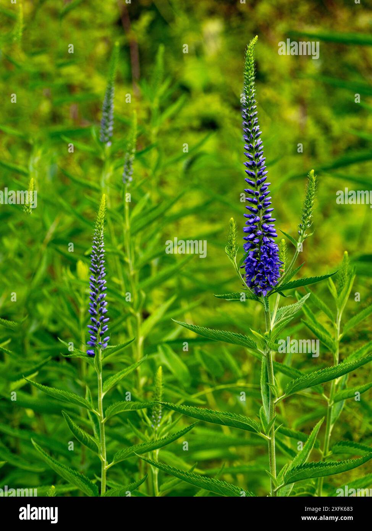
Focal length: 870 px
Looking at this picture, how long is the lance-shaped leaf at pixel <201, 480>? (Unit: cm) A rough figure will do. Just the number.
10
What's the range from the camera to the lance-shaped leaf at pixel <201, 480>? (Unit: cm) A rough figure will do. Just the number.
72
